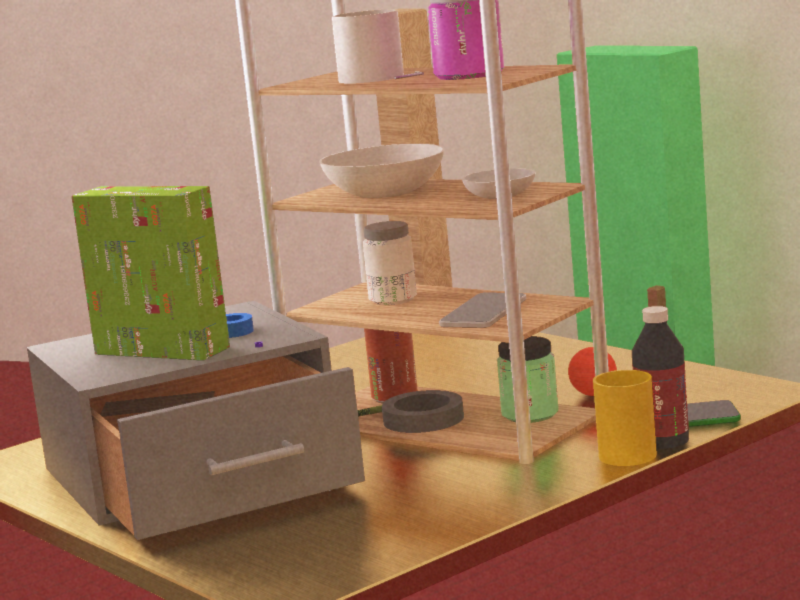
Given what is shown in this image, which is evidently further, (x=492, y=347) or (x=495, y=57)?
(x=492, y=347)

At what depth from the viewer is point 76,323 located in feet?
17.601

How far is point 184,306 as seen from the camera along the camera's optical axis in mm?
1988

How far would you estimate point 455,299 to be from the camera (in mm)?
2204

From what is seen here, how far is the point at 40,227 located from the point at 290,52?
1127 mm

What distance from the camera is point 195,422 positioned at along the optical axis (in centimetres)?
187.1

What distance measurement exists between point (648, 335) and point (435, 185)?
0.372 m

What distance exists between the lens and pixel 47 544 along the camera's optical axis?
384.7 cm

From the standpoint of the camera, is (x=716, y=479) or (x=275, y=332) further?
(x=716, y=479)

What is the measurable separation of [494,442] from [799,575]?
1413 mm

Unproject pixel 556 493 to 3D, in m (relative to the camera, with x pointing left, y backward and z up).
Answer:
(-0.182, -1.912, -0.224)

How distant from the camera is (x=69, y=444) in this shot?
6.625ft

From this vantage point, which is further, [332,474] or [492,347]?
[492,347]

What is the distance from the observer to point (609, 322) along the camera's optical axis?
408.8cm

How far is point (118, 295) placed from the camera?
2032mm

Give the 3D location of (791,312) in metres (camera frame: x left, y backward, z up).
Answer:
(-1.022, -4.302, -0.033)

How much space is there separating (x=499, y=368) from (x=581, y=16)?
463mm

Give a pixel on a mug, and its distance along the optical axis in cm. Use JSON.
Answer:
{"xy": [624, 417], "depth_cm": 196.3}
